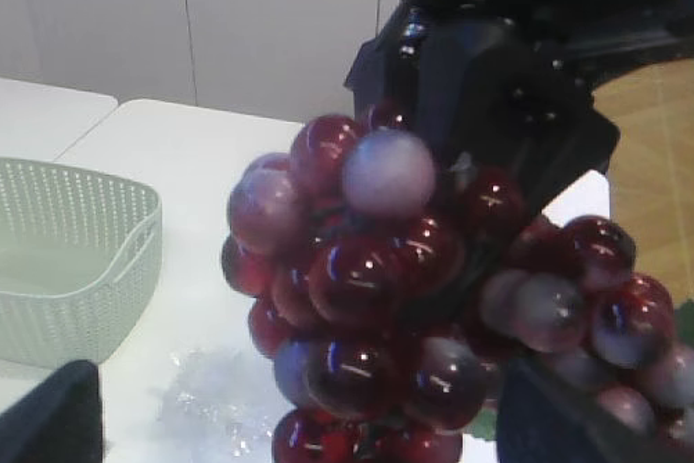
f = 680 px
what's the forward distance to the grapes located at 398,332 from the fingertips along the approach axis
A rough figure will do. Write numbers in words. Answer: Four centimetres.
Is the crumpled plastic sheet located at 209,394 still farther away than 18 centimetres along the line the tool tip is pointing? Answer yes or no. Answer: Yes.
